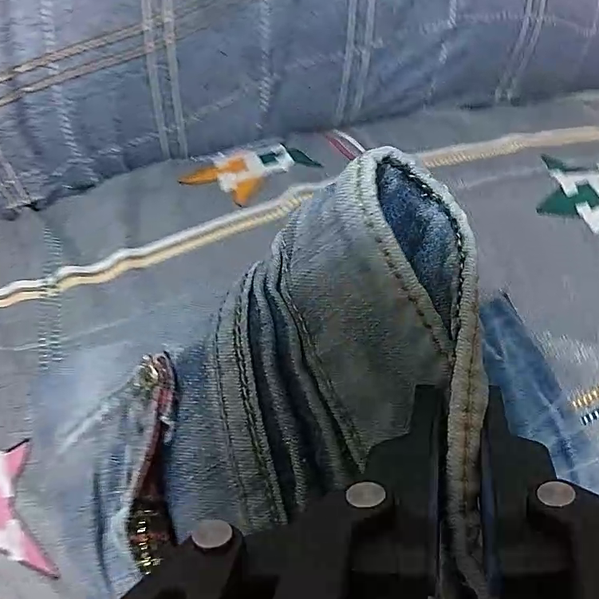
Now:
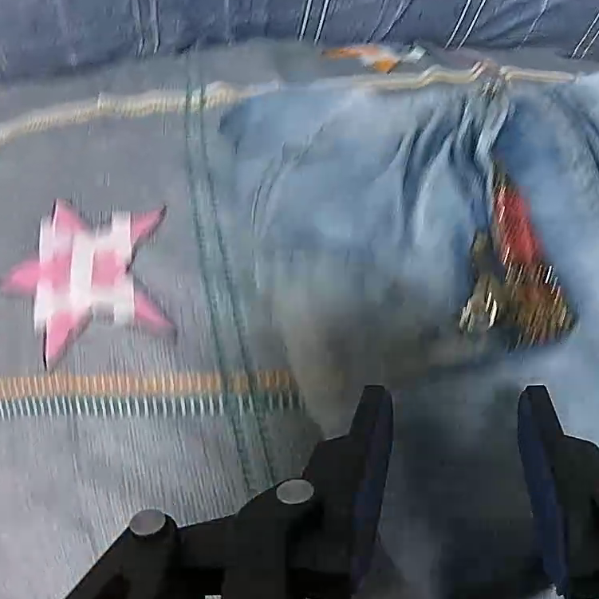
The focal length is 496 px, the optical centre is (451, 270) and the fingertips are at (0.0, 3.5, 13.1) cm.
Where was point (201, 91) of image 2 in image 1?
[54, 272]
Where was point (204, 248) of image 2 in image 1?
[59, 488]
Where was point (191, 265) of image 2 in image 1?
[53, 507]
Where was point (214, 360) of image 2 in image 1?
[85, 598]
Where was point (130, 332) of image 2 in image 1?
[25, 568]
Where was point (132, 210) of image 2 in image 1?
[4, 446]
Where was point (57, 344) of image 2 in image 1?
out of view
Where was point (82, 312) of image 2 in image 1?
out of view
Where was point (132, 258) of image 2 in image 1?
[13, 495]
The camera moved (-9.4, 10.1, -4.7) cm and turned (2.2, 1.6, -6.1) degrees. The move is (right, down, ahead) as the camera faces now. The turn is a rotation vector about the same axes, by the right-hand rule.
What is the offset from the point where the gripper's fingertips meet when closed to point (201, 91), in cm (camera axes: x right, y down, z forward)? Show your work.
Same point in image 1: (54, 272)
Lens distortion: too large to triangulate
Depth ≈ 28.1 cm
Right of the camera ≈ -16.5 cm
Down from the camera ≈ -11.8 cm
From the fingertips = (right, down, depth) - fingertips = (-16.5, -11.8, 28.1) - (0.0, 3.5, 13.1) = (-16.5, -15.3, 15.0) cm
Between the fingers? no
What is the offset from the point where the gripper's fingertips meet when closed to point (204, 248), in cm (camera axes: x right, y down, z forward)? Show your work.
Same point in image 1: (59, 488)
Lens distortion: too large to triangulate
Depth ≈ 20.0 cm
Right of the camera ≈ -10.9 cm
Down from the camera ≈ -1.0 cm
From the fingertips = (right, down, depth) - fingertips = (-10.9, -1.0, 20.0) - (0.0, 3.5, 13.1) = (-10.9, -4.5, 6.9) cm
Between the fingers? no
